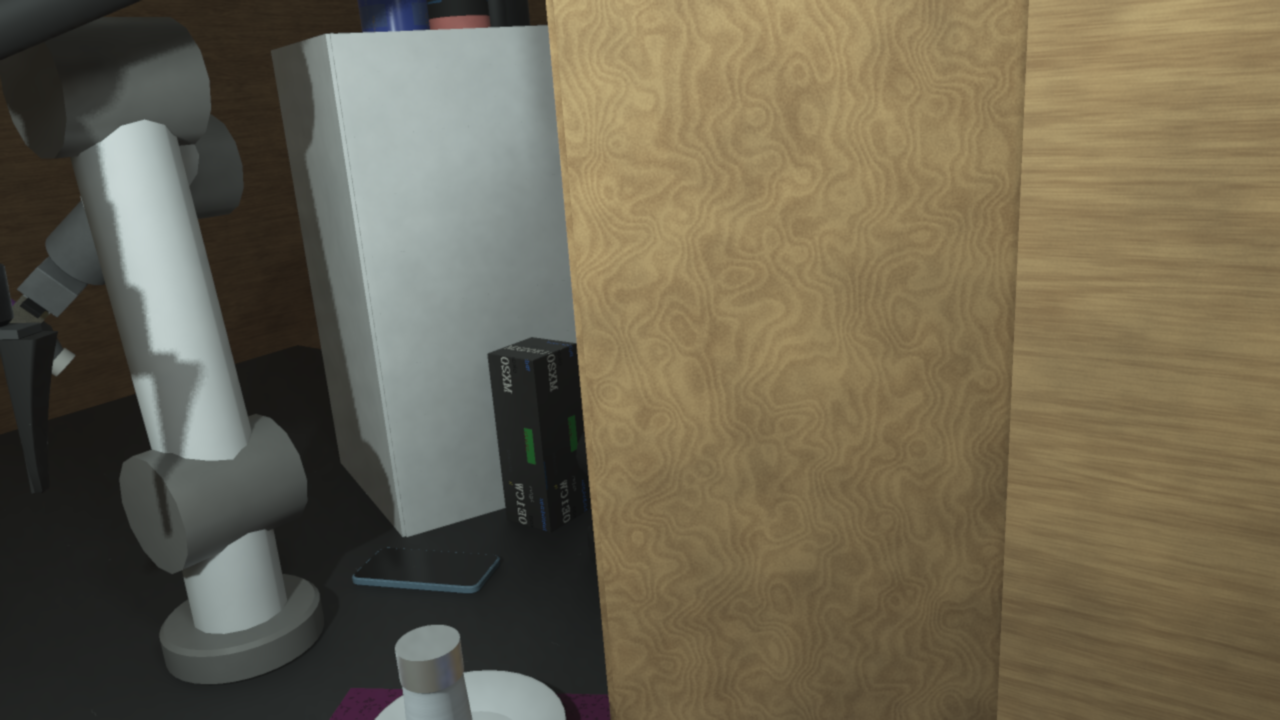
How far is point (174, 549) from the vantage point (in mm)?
797

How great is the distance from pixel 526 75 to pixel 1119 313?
0.766m

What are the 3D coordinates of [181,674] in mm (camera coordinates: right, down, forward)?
(-398, 273, 831)

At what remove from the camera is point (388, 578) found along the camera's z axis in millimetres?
974

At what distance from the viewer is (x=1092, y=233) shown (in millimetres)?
406

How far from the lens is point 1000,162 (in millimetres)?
424

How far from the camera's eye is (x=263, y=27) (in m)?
3.349

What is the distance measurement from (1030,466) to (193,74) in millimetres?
693

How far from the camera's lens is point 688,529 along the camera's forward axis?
48.1cm

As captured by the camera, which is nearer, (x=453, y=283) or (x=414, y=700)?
(x=414, y=700)

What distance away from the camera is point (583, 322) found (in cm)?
45.2

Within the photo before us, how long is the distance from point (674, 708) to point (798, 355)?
0.205 meters

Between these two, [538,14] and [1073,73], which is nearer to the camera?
[1073,73]

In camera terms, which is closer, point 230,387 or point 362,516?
point 230,387

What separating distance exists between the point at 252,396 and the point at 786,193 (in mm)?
1417

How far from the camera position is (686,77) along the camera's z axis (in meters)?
0.419

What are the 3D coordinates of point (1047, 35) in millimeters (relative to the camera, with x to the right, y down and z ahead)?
(168, -134, 395)
